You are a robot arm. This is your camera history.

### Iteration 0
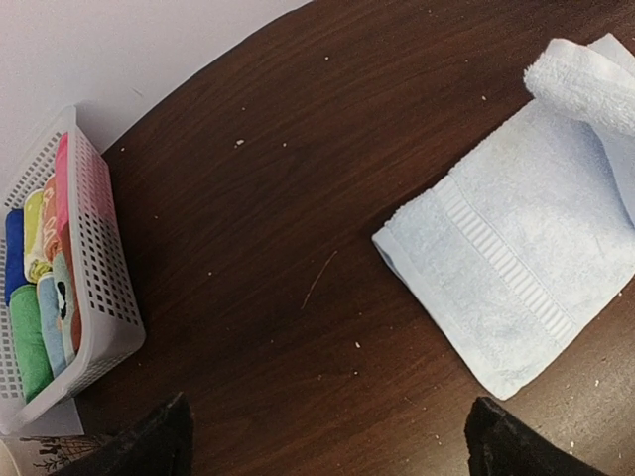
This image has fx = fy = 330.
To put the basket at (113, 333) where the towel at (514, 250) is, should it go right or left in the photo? Right.
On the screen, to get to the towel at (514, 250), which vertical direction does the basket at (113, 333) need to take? Up.
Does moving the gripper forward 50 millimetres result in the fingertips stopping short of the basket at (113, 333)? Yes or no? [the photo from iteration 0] Yes.

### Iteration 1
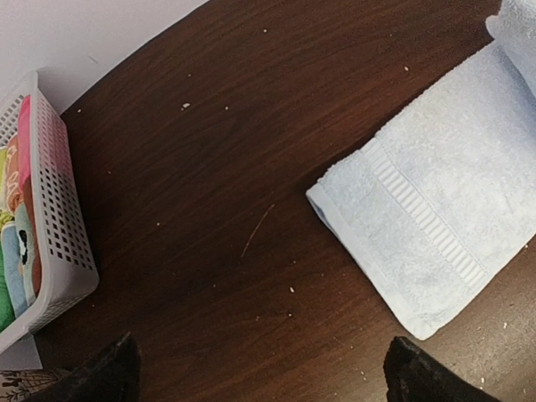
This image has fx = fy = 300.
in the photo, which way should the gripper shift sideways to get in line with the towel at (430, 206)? Right.
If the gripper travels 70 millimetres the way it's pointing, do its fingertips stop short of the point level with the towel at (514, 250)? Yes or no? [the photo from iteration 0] Yes.
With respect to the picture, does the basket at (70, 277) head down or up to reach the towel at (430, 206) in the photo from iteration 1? Up.
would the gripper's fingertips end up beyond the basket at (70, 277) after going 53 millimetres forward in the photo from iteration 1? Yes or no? No.
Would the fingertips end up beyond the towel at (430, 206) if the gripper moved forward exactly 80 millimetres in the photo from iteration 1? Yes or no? No.
